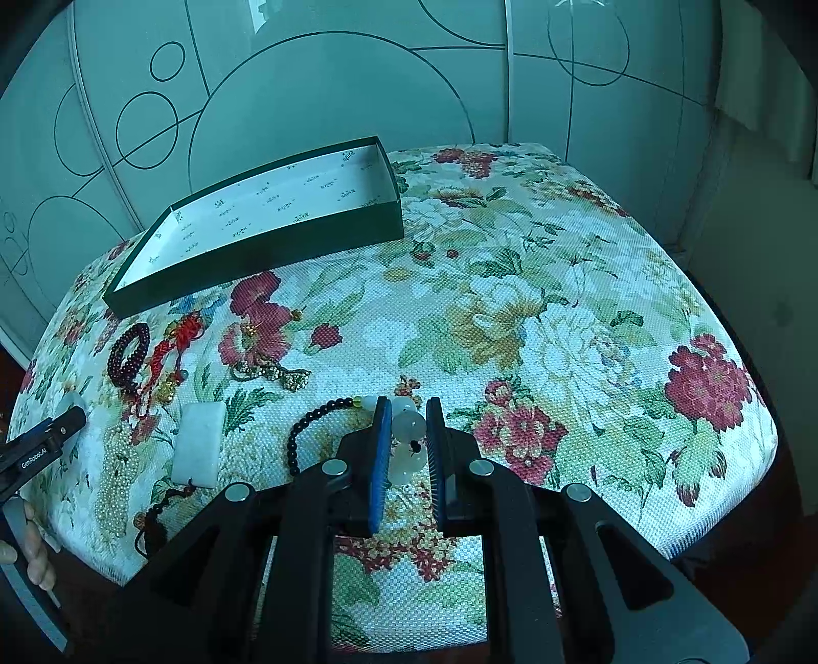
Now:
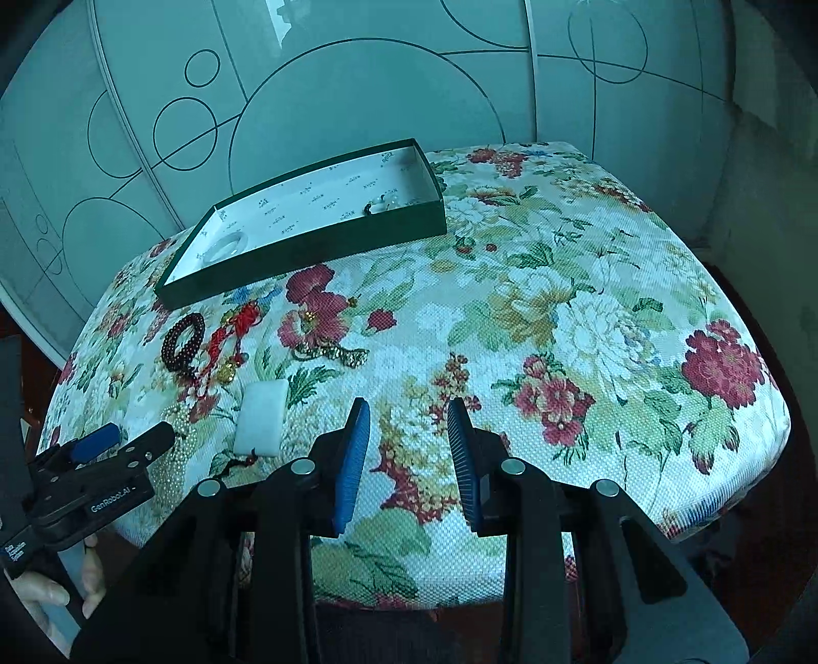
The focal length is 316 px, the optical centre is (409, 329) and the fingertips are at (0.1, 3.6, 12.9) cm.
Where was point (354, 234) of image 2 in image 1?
[304, 238]
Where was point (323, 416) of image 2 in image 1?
[261, 446]
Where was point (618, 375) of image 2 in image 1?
[595, 401]
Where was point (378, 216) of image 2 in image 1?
[331, 218]
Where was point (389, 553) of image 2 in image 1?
[335, 601]
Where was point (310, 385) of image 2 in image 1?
[248, 410]
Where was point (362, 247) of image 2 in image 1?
[312, 252]
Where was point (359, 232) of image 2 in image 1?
[310, 235]
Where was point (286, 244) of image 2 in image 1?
[235, 248]
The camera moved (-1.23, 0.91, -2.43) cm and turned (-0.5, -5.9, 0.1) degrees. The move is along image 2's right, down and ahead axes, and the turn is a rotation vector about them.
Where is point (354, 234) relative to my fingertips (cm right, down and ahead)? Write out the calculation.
Match in image 1: (304, 238)
Lens distortion: too large to triangulate
Depth: about 26.2 cm
Right of the camera: about -4.8 cm
Down from the camera: about -8.2 cm
From the fingertips = (right, down, depth) - fingertips = (-4.8, -8.2, 26.2) - (0.1, 3.6, 12.9) = (-4.9, -11.8, 13.3) cm
Between the fingers? no
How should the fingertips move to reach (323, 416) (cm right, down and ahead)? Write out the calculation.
Match in image 1: (261, 446)
Lens distortion: too large to triangulate
Depth: about 18.0 cm
Right of the camera: about -5.1 cm
Down from the camera: about 5.2 cm
From the fingertips = (right, down, depth) - fingertips = (-5.1, 5.2, 18.0) - (0.1, 3.6, 12.9) = (-5.2, 1.6, 5.1) cm
Between the fingers? no
